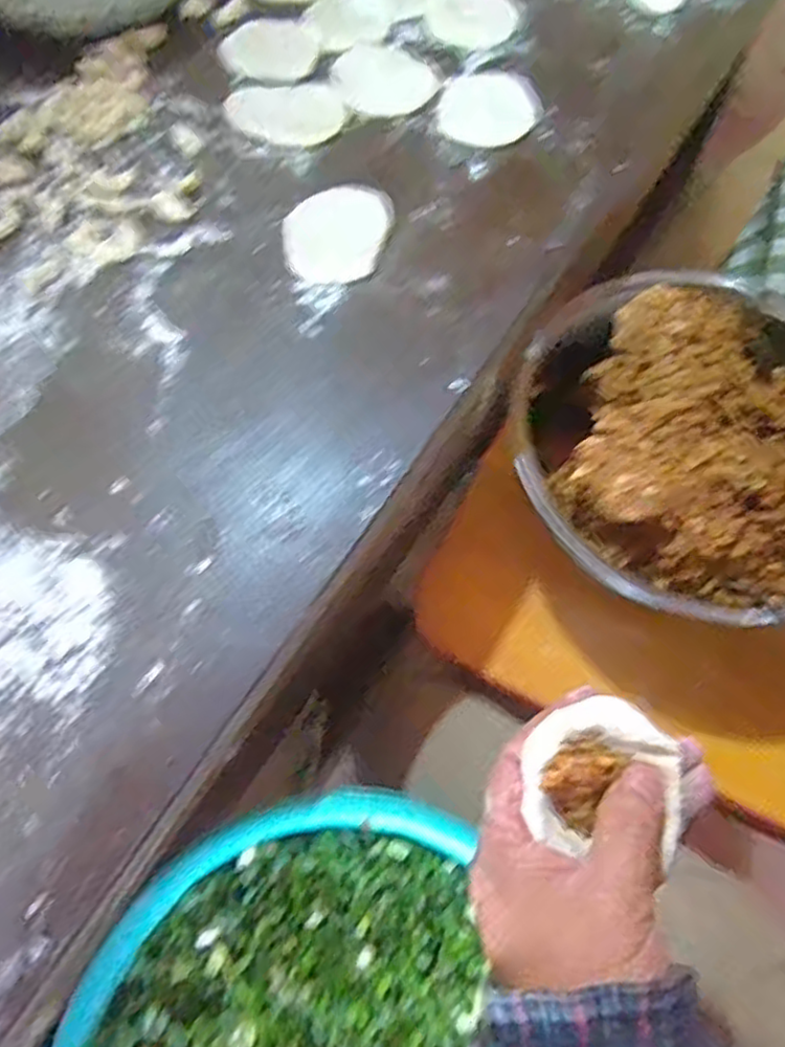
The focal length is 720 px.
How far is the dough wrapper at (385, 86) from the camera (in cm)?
54.8
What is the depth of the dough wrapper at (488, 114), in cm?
53.9
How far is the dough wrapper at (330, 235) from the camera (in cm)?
47.7
